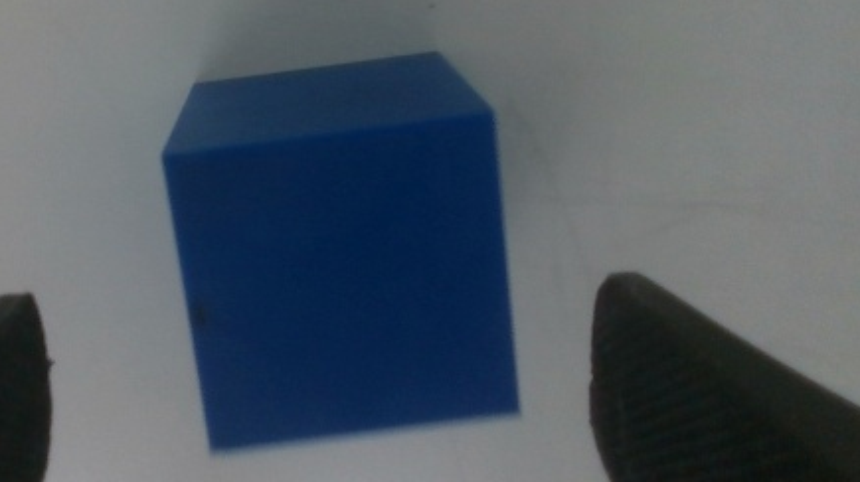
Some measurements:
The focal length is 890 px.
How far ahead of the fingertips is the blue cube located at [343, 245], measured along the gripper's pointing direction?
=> 1.9 cm
